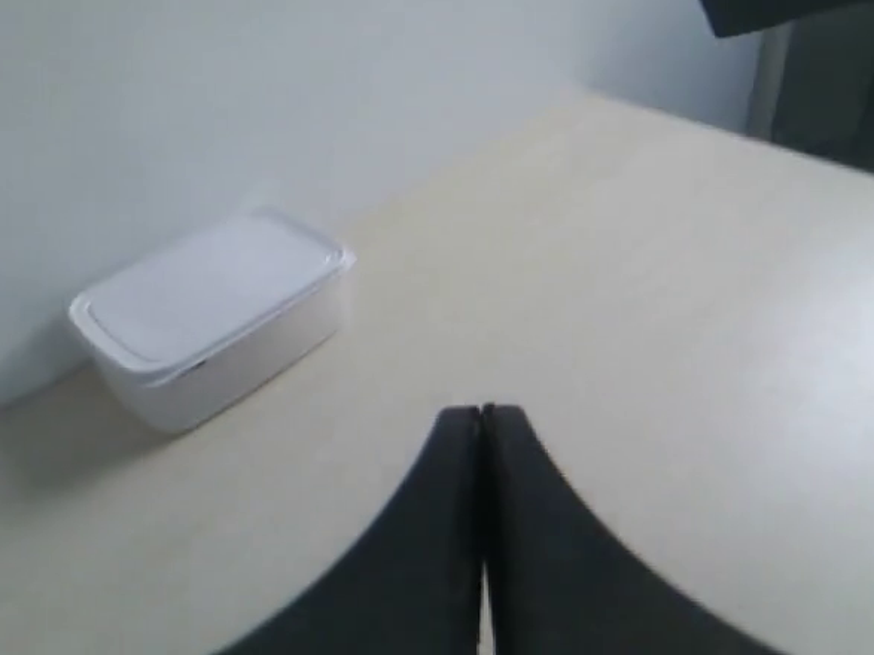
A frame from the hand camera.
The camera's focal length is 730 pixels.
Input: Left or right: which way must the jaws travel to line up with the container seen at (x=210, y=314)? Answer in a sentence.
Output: To reach the container seen at (x=210, y=314), the hand has to go left.
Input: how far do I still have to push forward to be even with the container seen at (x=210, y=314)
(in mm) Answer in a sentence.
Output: The gripper's remaining advance to be level with the container seen at (x=210, y=314) is 375mm.
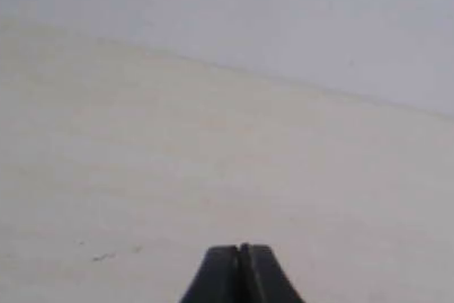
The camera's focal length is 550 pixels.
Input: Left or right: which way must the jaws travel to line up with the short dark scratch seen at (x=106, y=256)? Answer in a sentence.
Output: To reach the short dark scratch seen at (x=106, y=256), the hand has to go left.
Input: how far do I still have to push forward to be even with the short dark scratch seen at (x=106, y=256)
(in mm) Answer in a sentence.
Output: The gripper's remaining advance to be level with the short dark scratch seen at (x=106, y=256) is 221mm.
